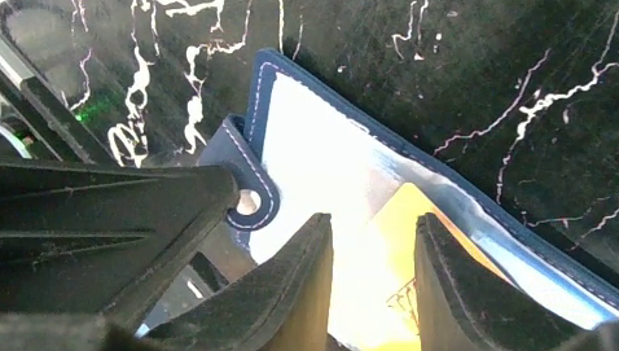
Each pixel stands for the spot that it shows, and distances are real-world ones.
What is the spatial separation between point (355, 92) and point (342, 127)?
1.1cm

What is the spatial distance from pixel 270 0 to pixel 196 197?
0.067m

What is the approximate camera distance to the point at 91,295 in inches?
6.49

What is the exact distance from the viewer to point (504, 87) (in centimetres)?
13.3

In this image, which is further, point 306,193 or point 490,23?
point 306,193

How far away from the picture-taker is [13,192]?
0.568ft

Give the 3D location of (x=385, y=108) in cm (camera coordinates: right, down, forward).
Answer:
(2.3, -2.0, 16.4)

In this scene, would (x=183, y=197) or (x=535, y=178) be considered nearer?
(x=535, y=178)

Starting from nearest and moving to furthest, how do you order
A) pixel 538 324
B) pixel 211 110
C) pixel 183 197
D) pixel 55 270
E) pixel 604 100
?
pixel 538 324, pixel 604 100, pixel 55 270, pixel 183 197, pixel 211 110

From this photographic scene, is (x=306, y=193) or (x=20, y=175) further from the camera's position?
(x=306, y=193)

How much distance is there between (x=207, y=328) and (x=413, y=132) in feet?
0.333

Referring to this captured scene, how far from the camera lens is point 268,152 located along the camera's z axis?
0.200m

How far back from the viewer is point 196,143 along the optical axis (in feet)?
0.818

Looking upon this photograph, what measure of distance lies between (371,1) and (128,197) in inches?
3.80

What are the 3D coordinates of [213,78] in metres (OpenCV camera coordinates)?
(-0.036, -0.037, 0.216)

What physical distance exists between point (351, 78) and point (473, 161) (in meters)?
0.044

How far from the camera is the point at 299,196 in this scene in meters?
0.198

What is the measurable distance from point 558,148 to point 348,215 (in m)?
0.075

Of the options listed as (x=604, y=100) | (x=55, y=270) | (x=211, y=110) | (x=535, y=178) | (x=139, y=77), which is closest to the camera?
(x=604, y=100)

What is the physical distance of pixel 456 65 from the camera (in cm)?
14.0

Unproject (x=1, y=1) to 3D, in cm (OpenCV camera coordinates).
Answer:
(-16.1, -9.2, 31.3)

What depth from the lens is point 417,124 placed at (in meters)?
0.158

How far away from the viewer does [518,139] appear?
0.138 meters
